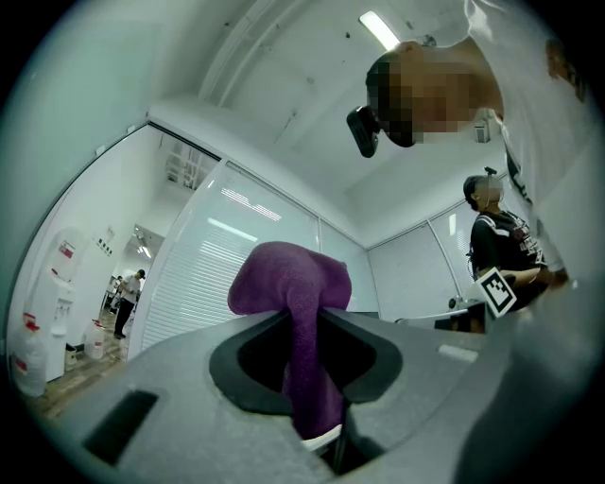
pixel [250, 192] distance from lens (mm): 1286
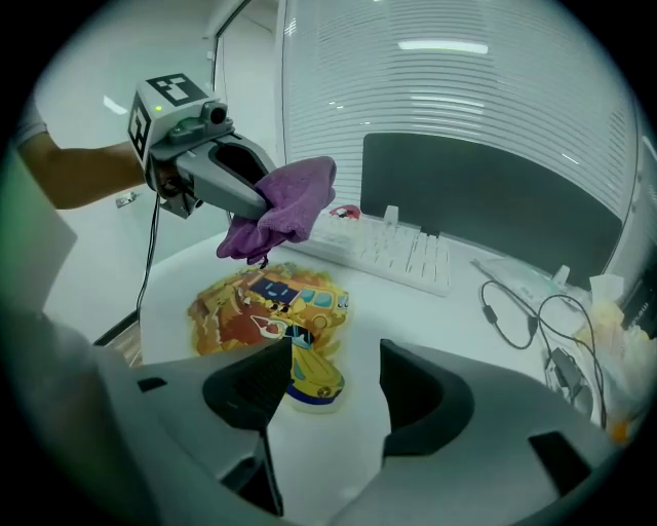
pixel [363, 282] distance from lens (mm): 229
